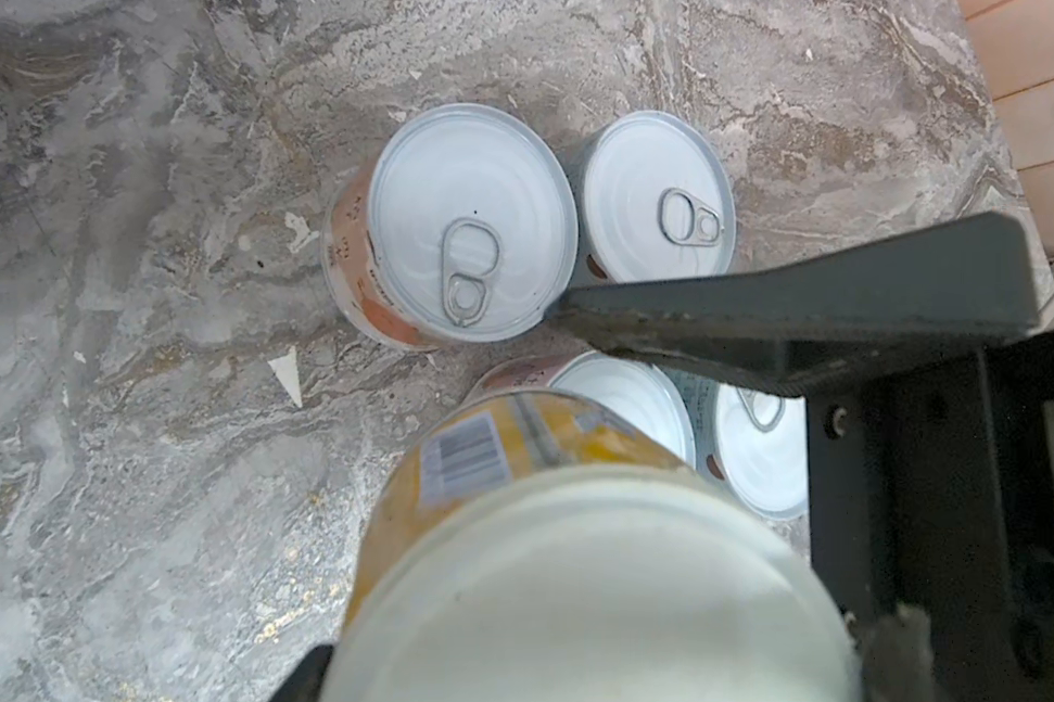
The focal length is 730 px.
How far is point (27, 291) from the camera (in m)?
0.22
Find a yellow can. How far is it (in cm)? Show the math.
Position in the image: (537, 480)
Edge pixels: (339, 641), (849, 641)
Apparent size = 849 - 339 = 510 px
Actual size ≈ 5.8 cm
Depth = focal length × actual size / apparent size = 730 × 5.8 / 510 = 8.3 cm
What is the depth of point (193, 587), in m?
0.24
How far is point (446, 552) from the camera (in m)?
0.08
